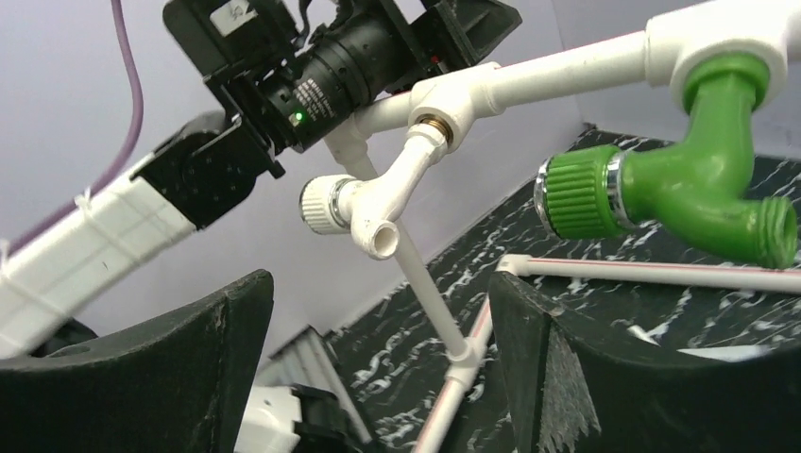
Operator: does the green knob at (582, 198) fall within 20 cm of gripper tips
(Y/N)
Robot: Y.
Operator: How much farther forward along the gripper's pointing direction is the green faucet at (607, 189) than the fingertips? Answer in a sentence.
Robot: The remaining forward travel before the fingers are even with the green faucet at (607, 189) is 2.5 cm.
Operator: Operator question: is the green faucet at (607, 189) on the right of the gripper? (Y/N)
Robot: Y.
